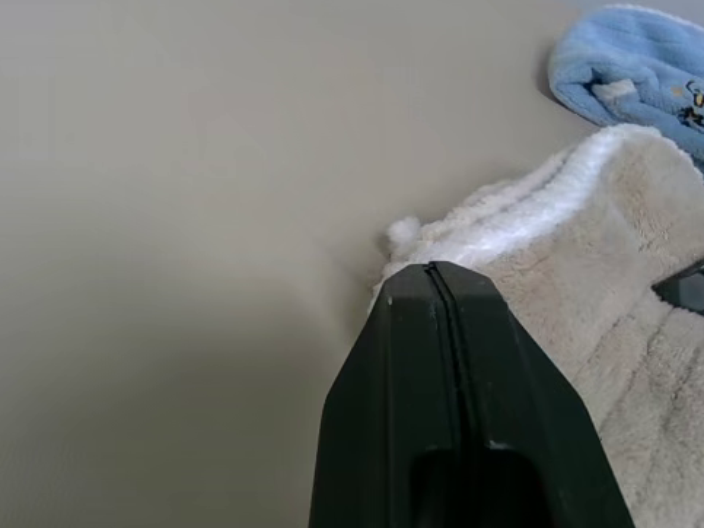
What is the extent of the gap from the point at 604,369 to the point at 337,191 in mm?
100

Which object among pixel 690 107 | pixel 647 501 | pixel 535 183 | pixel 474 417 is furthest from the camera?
pixel 690 107

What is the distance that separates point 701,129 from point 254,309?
0.29 m

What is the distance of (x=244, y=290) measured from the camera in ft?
0.50

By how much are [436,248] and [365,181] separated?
62mm

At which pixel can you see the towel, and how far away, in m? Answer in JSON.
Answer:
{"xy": [659, 320], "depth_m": 0.173}

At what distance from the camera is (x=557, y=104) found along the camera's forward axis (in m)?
0.34

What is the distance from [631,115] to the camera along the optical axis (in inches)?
12.84

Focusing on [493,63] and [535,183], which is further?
[493,63]

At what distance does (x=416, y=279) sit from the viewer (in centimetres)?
8.4

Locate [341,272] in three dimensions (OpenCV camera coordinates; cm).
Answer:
(-0.3, 0.2, 16.9)

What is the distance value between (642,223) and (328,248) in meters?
0.10

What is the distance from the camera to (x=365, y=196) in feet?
0.65

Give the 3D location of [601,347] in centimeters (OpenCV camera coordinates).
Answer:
(6.7, 2.2, 15.2)

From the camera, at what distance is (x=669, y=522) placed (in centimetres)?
12.1

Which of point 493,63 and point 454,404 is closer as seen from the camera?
point 454,404

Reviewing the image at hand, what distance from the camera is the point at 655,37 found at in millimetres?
345

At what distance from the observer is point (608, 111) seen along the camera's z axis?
13.12 inches
